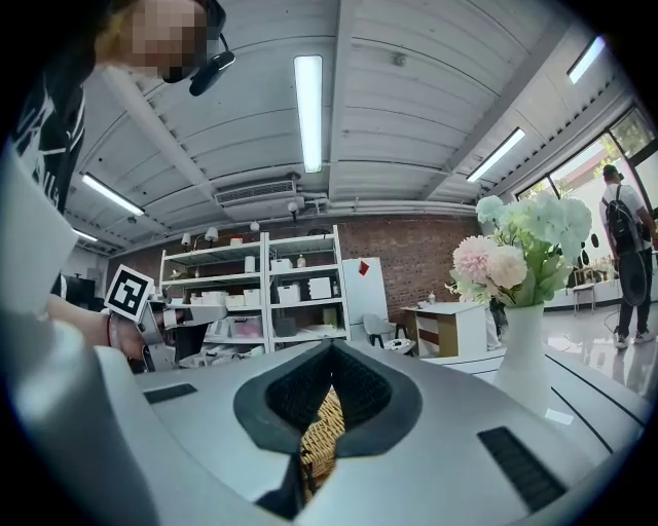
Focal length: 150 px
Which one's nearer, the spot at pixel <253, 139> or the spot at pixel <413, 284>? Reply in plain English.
The spot at pixel <253, 139> is the nearer one.

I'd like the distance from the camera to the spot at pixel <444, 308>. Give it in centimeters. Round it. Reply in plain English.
Somewhere near 159 cm.

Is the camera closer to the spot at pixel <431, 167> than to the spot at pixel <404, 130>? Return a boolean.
false

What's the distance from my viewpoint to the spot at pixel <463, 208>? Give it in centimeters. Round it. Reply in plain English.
Somewhere near 267 cm.

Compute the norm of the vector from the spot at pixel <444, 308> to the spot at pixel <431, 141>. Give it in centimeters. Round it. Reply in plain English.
About 226 cm, straight-line.

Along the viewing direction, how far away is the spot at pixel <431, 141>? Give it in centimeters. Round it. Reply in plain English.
Close to 161 cm.

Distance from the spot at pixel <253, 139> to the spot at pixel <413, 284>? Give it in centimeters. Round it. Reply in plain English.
They're about 331 cm apart.

